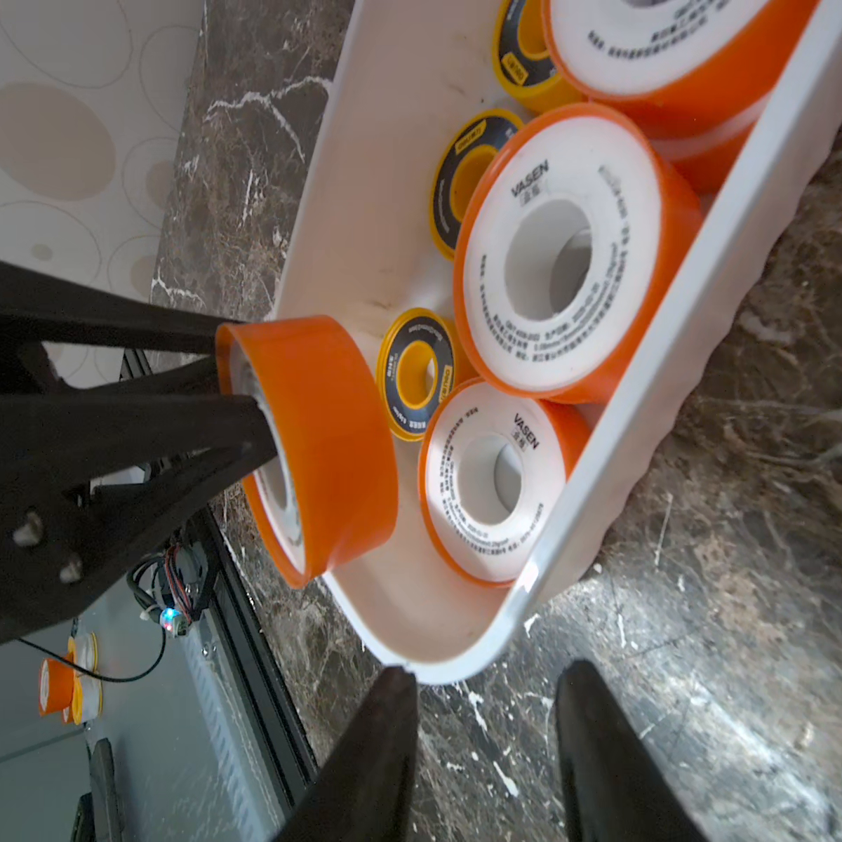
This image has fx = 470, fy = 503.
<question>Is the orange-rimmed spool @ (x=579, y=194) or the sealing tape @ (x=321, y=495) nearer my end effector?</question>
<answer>sealing tape</answer>
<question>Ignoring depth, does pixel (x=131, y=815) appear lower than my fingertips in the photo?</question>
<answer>yes</answer>
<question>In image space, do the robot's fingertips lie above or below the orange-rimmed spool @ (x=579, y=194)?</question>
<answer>below</answer>
